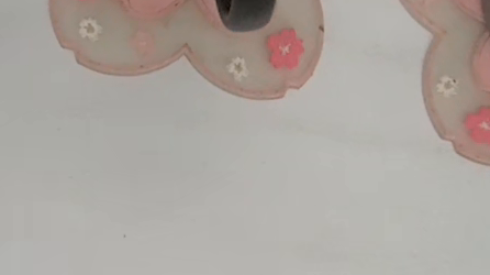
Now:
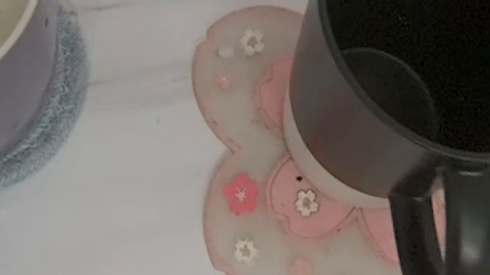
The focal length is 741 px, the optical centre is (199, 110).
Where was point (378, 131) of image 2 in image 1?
out of view
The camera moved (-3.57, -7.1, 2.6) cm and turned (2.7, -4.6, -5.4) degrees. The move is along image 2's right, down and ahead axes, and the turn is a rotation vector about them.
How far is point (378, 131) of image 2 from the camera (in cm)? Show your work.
Match in image 1: out of view, so can't triangulate
Depth ≈ 20.7 cm
